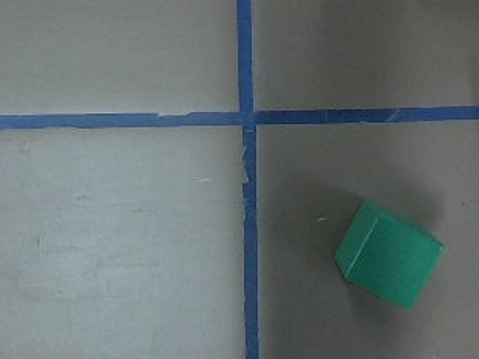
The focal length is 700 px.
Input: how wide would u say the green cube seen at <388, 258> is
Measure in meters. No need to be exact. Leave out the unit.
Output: 0.06
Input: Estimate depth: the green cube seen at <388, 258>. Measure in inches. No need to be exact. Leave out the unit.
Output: 18
